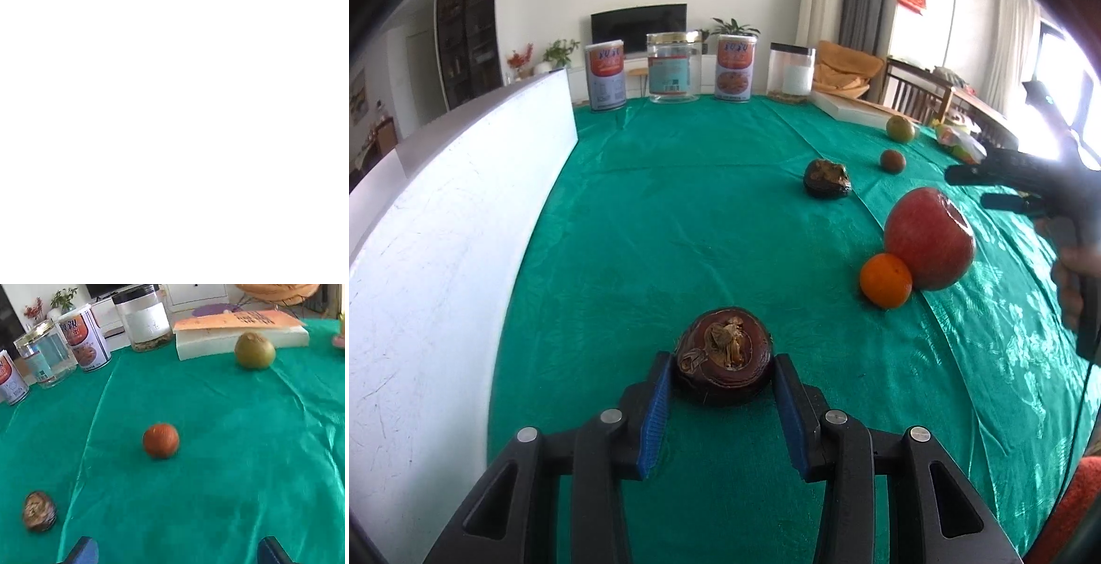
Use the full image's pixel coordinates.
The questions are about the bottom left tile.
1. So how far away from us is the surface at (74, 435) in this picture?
27.3 cm.
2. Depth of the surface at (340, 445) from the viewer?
17.0 cm.
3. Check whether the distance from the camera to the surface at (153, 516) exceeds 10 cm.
Yes.
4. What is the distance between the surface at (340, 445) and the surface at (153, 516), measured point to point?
17.2 cm.
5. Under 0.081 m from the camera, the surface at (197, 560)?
No.
